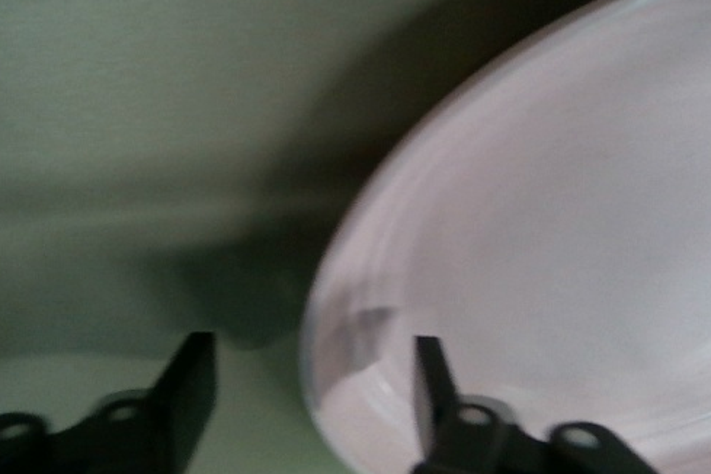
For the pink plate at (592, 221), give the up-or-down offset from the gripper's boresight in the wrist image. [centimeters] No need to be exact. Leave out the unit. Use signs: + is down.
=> -5
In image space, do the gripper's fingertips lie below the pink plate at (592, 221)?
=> yes
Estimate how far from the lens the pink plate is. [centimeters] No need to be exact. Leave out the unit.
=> 15
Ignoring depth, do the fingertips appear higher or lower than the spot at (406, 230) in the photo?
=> lower
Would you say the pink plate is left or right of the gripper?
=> right
